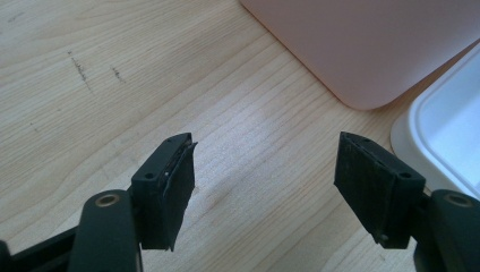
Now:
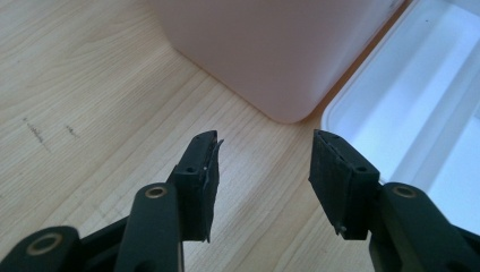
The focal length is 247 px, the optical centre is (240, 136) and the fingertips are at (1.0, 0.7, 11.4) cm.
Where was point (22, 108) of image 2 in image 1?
[68, 40]
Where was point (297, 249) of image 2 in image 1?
[352, 250]
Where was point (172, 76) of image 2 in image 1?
[235, 34]
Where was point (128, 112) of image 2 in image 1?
[181, 65]
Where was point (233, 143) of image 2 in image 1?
[294, 120]
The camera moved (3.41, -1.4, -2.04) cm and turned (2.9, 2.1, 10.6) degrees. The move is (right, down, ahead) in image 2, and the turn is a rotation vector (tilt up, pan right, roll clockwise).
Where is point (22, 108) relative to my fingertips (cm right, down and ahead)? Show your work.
Match in image 1: (68, 40)
Lens distortion: small
Corrected for the turn = (68, 40) rotated by (-2.9, -2.1, -10.6) degrees = (43, 86)
Disparity in y = 86 - 108 = -22 px
Pixels from centre = 86 - 136 = -50 px
Depth = (focal length * move down - pixels from centre * move ahead) / disparity = (247 * (-1.4) - (-50) * (-2.04)) / (-22) = (-345.8 - 102) / (-22) = -447.8 / (-22) = 20.4 cm
Right of the camera ~ -18.3 cm
Down from the camera ~ -2.3 cm
From the fingertips = (right, down, depth) - fingertips = (-18.3, -2.3, 20.4) - (1.0, 0.7, 11.4) = (-19.3, -3.0, 9.0) cm
Between the fingers? no
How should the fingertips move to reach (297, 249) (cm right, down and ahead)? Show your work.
Match in image 1: (352, 250)
Lens distortion: small
Corrected for the turn = (352, 250) rotated by (-2.9, -2.1, -10.6) degrees = (364, 241)
Disparity in x = 364 - 297 = 67 px
Pixels from centre = 364 - 240 = 124 px
Depth = (focal length * move right - pixels from centre * move ahead) / disparity = (247 * 3.41 - 124 * (-2.04)) / 67 = (842.27 - (-252.96)) / 67 = 1095.23 / 67 = 16.3 cm
Right of the camera = (x - centre x) * depth / focal length = (297 - 240) * 16.3 / 247 = 3.8 cm
Down from the camera = (y - centre y) * depth / focal length = (249 - 136) * 16.3 / 247 = 7.5 cm
From the fingertips = (right, down, depth) - fingertips = (3.8, 7.5, 16.3) - (1.0, 0.7, 11.4) = (2.8, 6.8, 4.9) cm
Between the fingers? no
